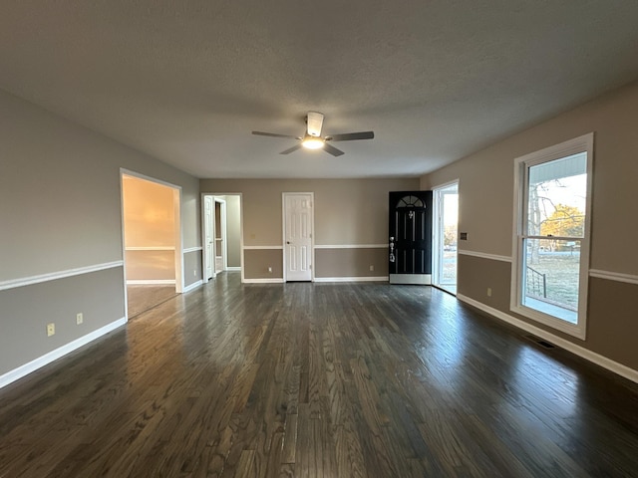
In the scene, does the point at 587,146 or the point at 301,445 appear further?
the point at 587,146

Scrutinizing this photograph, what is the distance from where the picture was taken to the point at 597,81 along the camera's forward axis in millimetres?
2279

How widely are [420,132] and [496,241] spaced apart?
1914 millimetres

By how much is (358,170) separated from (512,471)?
501cm

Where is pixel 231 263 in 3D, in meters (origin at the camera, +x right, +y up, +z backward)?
(-2.70, -0.76, -8.85)

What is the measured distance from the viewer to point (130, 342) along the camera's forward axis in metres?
3.18

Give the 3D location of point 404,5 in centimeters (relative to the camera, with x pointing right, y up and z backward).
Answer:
(45, 123, -150)

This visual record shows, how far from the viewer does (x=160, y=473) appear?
1467 mm

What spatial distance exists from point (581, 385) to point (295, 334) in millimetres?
2595

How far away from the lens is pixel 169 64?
199cm

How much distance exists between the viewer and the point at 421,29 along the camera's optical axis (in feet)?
5.51

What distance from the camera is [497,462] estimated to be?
1.52 metres

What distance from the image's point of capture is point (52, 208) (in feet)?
9.08

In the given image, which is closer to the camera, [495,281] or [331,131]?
[331,131]

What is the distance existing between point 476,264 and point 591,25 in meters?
3.43

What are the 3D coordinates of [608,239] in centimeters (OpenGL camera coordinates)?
(256, 0, -253)

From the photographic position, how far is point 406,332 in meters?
3.41

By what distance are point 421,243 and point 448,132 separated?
307 cm

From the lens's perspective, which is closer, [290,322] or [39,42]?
[39,42]

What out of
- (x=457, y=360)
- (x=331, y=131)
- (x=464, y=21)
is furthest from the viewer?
(x=331, y=131)

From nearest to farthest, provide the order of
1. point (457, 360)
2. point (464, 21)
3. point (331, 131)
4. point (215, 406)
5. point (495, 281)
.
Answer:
point (464, 21) < point (215, 406) < point (457, 360) < point (331, 131) < point (495, 281)

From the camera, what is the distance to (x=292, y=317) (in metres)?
4.01

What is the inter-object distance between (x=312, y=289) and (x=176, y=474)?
444 cm
